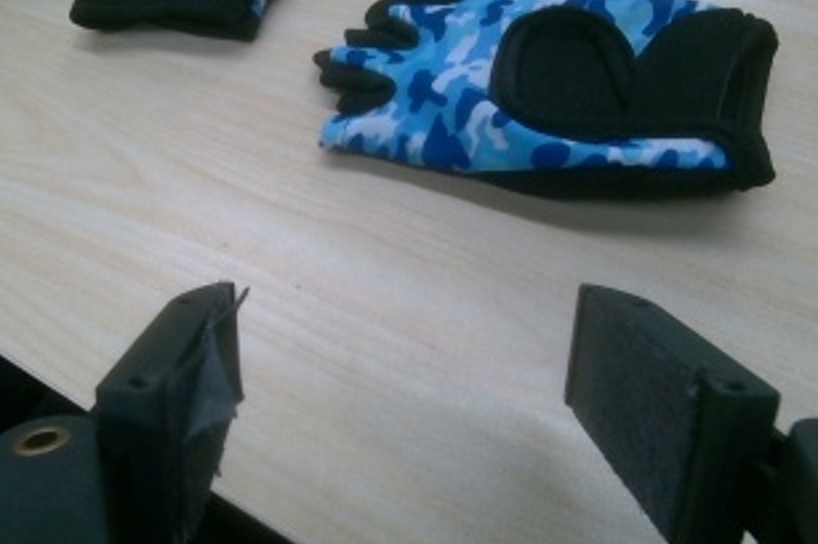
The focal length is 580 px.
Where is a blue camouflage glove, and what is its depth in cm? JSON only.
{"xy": [544, 84], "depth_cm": 16.0}
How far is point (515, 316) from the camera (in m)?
0.141
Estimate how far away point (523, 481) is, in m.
0.123
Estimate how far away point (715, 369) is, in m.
0.068
